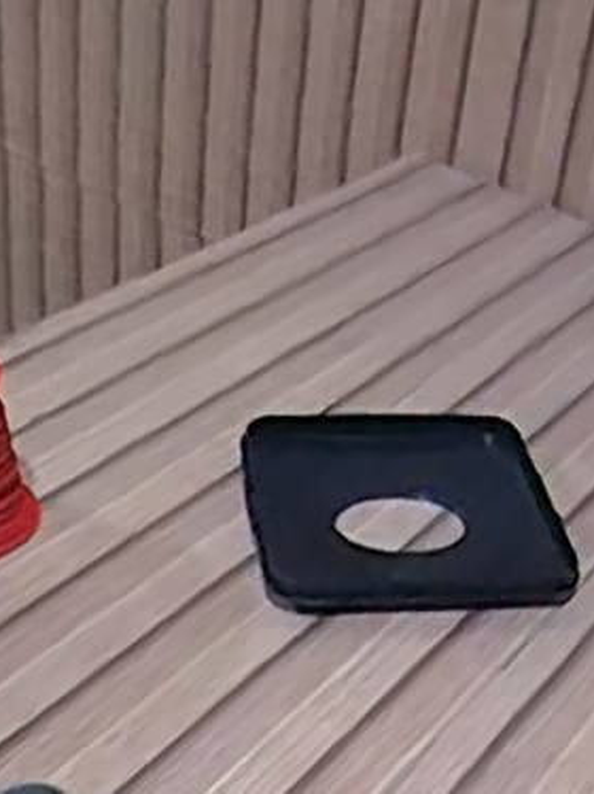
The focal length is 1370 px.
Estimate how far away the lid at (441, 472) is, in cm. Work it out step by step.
Opposite edges: (249, 527), (561, 517)
Physical span ≈ 13.0 cm
Span in pixels = √((561 - 249)² + (527 - 517)²) = 312 px
Distance from the camera = focal length · physical span / span in pixels = 1370 · 13.0 / 312 = 57.1 cm
